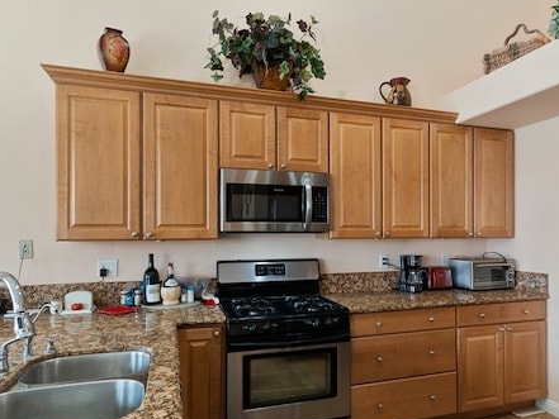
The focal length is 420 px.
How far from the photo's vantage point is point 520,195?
10.8ft

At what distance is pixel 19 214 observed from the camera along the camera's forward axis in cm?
278

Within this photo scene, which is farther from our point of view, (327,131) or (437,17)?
(437,17)

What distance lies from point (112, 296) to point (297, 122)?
5.59 feet

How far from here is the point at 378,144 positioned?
304cm

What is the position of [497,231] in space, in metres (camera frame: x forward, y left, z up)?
(3.28, -1.81, -0.18)

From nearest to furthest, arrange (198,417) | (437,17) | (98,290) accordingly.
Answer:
(198,417)
(98,290)
(437,17)

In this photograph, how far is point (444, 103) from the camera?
3.38 meters

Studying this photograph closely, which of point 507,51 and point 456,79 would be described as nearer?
point 507,51

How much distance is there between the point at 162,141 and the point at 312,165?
99 centimetres

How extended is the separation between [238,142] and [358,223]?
1.02 m

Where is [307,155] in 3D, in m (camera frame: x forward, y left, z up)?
(2.91, -0.20, 0.38)

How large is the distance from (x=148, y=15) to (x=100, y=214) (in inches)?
57.3

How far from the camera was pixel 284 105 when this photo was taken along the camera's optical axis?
2875 millimetres

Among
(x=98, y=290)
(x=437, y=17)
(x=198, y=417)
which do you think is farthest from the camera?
(x=437, y=17)

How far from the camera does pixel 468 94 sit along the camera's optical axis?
310 cm

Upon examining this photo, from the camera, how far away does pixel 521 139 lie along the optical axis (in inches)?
130

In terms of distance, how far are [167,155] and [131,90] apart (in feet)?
1.43

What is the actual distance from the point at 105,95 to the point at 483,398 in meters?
3.23

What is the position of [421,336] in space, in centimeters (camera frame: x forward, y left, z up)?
(272, -97, -86)

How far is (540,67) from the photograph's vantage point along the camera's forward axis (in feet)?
8.06

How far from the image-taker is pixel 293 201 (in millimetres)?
2862

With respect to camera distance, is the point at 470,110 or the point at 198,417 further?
the point at 470,110
